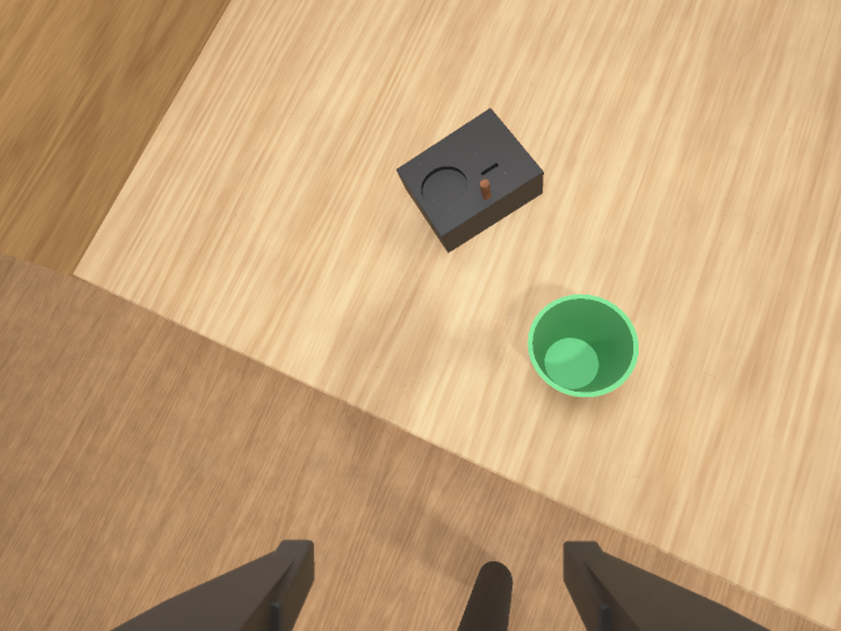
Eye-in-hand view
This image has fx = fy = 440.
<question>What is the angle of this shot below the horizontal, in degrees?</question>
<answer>70 deg</answer>
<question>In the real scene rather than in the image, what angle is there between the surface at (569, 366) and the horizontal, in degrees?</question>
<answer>0 deg</answer>
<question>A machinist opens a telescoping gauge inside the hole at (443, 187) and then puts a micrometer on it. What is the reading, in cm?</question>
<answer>4.1 centimeters</answer>
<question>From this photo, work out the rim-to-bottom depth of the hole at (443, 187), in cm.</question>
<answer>0.5 centimeters</answer>
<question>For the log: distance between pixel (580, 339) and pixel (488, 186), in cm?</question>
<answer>14.4 centimeters</answer>
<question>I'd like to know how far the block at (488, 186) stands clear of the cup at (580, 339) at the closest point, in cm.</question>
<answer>11.2 centimeters</answer>
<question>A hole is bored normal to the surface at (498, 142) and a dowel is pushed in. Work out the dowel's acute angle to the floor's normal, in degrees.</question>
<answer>0 deg</answer>
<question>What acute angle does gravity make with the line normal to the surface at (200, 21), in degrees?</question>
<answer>90 deg</answer>
